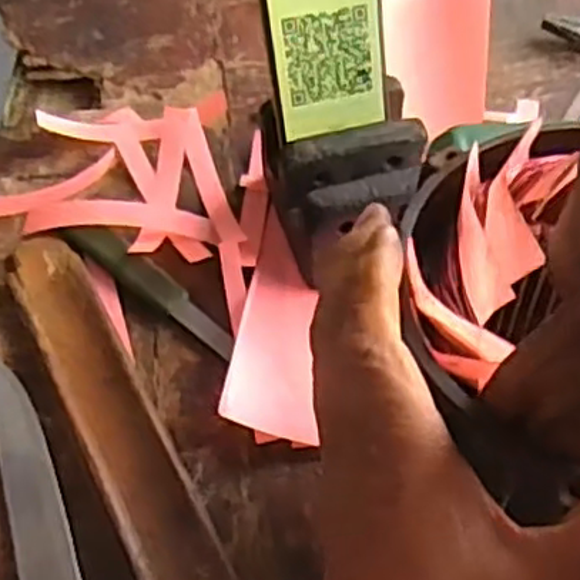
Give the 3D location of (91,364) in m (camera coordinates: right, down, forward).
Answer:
(-0.123, 0.047, 0.554)

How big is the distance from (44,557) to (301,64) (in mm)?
340

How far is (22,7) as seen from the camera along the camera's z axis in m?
0.776

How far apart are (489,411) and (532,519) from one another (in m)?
0.039

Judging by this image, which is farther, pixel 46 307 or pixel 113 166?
pixel 113 166

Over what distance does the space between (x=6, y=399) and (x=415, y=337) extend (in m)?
0.345

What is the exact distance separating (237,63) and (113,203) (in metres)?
0.187

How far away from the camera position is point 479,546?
0.845 feet

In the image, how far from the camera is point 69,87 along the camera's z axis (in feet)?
2.429

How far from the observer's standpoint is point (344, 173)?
605 mm

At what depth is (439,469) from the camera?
0.874 ft

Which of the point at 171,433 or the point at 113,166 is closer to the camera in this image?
the point at 171,433

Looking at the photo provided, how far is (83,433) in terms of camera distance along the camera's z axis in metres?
0.526

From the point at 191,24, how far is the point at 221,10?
3.5 centimetres

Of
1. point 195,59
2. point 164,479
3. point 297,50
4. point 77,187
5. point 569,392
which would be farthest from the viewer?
point 195,59

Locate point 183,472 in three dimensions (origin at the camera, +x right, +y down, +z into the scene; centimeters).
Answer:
(-6.3, 10.7, 51.4)

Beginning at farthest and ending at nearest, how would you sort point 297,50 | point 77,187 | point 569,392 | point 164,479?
point 77,187 → point 297,50 → point 164,479 → point 569,392

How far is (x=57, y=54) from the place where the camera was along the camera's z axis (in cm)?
74.7

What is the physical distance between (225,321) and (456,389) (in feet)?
1.034

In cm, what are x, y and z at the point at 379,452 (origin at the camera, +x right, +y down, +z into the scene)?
(2.8, 5.1, 27.1)

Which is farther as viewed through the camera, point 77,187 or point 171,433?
point 77,187

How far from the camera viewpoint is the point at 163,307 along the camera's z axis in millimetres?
594

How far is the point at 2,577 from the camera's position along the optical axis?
48.3cm
